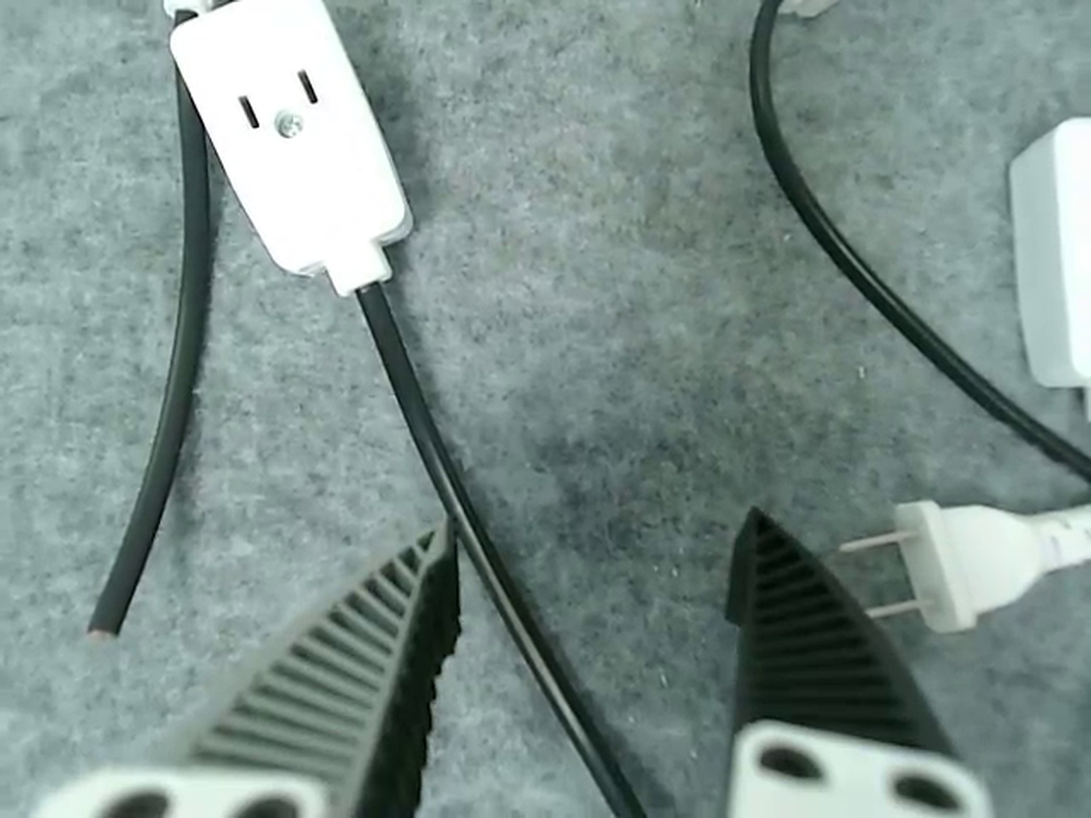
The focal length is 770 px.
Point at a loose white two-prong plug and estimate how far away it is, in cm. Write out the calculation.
Location: (964, 564)
Edge pixels: (964, 630), (966, 507)
Apparent size = √((966 - 964)² + (630 - 507)²) = 123 px
Actual size ≈ 2.2 cm
Distance from the camera = focal length × actual size / apparent size = 770 × 2.2 / 123 = 13.8 cm
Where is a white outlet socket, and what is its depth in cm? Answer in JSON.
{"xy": [294, 142], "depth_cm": 14.6}
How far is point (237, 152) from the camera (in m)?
0.145
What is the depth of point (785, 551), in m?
0.107
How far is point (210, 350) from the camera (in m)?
0.164
